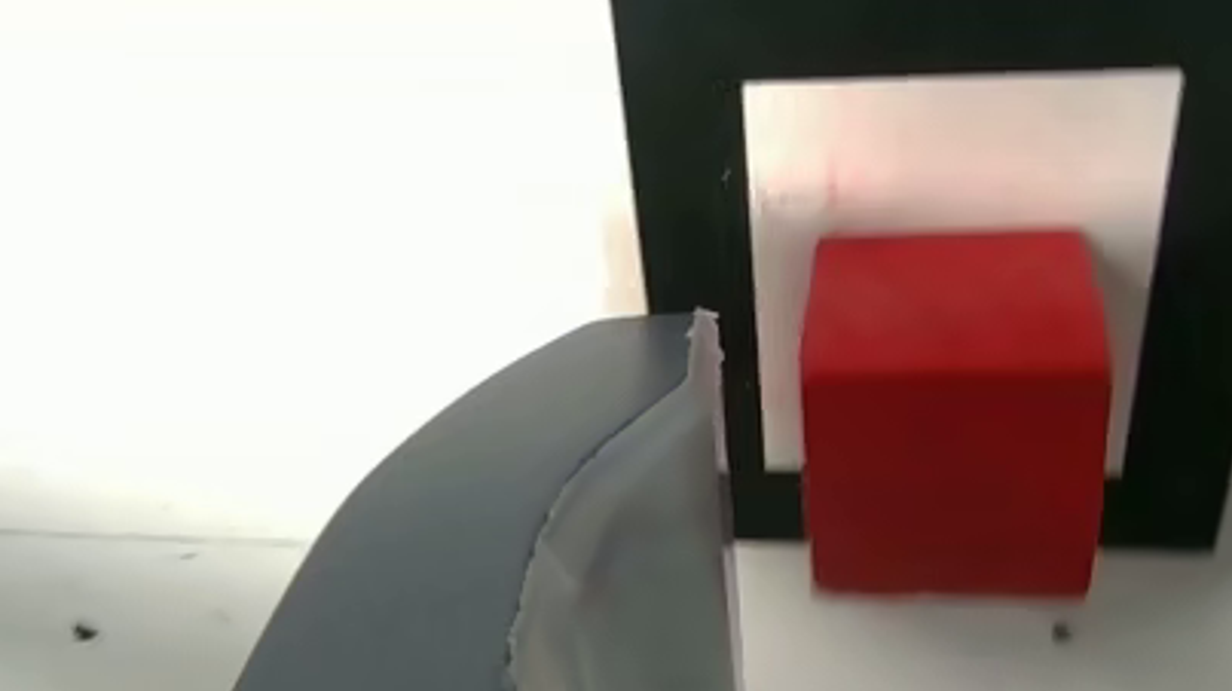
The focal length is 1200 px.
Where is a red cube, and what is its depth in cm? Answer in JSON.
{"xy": [952, 350], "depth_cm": 15.4}
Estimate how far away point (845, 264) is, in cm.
17.8
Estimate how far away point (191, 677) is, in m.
0.271
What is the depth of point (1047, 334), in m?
0.154
